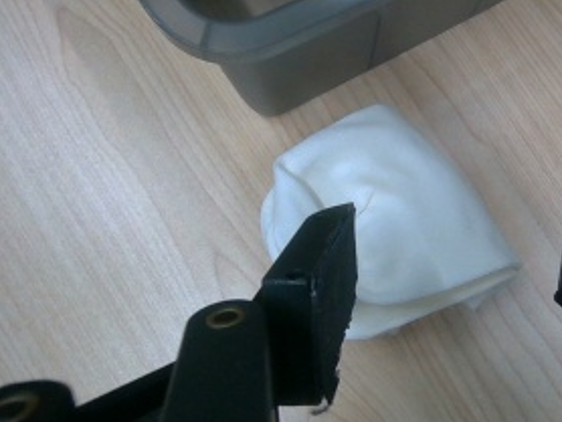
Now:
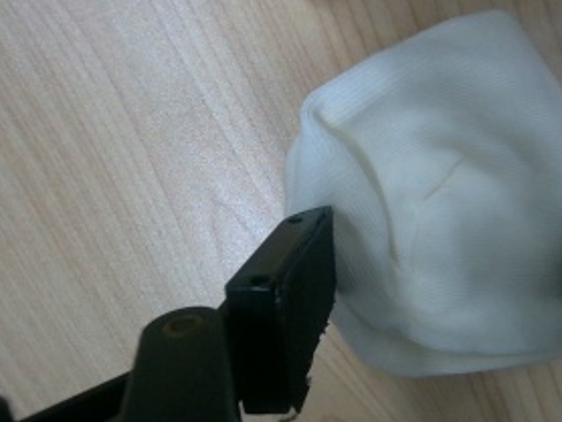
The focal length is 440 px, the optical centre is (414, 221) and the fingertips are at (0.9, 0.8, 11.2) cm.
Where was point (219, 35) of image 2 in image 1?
[212, 148]
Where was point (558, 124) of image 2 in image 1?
[434, 165]
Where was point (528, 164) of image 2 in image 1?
[421, 187]
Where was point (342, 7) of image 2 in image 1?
[288, 121]
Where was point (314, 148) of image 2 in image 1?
[285, 188]
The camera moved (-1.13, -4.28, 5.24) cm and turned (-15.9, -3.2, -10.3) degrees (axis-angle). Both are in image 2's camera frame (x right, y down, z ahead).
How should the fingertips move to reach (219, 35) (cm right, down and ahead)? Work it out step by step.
Same point in image 1: (212, 148)
Lens distortion: small
Corrected for the turn = (212, 148) rotated by (15.9, 3.2, 10.3) degrees = (251, -20)
Disparity in y = -20 − 35 = -55 px
Pixels from centre = -20 − 221 = -241 px
Depth = (focal length × move down − pixels from centre × move ahead) / disparity = (440 × (-4.28) − (-241) × 5.24) / (-55) = (-1883.2 − (-1262.84)) / (-55) = -620.36 / (-55) = 11.3 cm
Right of the camera = (x − centre x) × depth / focal length = (219 − 414) × 11.3 / 440 = -5.0 cm
Down from the camera = (y − centre y) × depth / focal length = (35 − 221) × 11.3 / 440 = -4.8 cm
Offset = (right, down, depth) − fingertips = (-5.0, -4.8, 11.3) − (0.9, 0.8, 11.2) = (-5.9, -5.6, 0.1) cm
Would the fingertips close on that exact spot? no
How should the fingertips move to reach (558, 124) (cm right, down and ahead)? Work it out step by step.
Same point in image 1: (434, 165)
Lens distortion: small
Corrected for the turn = (434, 165) rotated by (15.9, 3.2, 10.3) degrees = (483, 40)
Disparity in y = 40 − 124 = -84 px
Pixels from centre = 40 − 221 = -181 px
Depth = (focal length × move down − pixels from centre × move ahead) / disparity = (440 × (-4.28) − (-181) × 5.24) / (-84) = (-1883.2 − (-948.44)) / (-84) = -934.76 / (-84) = 11.1 cm
Right of the camera = (x − centre x) × depth / focal length = (558 − 414) × 11.1 / 440 = 3.6 cm
Down from the camera = (y − centre y) × depth / focal length = (124 − 221) × 11.1 / 440 = -2.4 cm
Offset = (right, down, depth) − fingertips = (3.6, -2.4, 11.1) − (0.9, 0.8, 11.2) = (2.7, -3.2, -0.1) cm
Would the fingertips close on that exact spot? no
